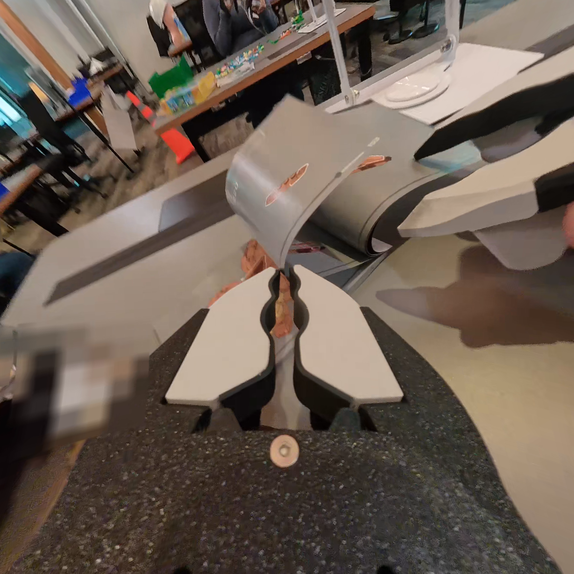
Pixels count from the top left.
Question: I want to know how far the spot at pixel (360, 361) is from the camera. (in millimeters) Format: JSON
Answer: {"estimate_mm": 73}

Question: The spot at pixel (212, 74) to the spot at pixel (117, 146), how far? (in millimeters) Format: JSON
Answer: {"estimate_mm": 2785}

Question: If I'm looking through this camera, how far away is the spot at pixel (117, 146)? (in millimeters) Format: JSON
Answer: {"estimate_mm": 3196}

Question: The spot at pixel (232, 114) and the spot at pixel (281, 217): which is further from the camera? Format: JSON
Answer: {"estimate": "spot at pixel (232, 114)"}

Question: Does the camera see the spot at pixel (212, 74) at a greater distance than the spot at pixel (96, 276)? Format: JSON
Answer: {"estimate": true}

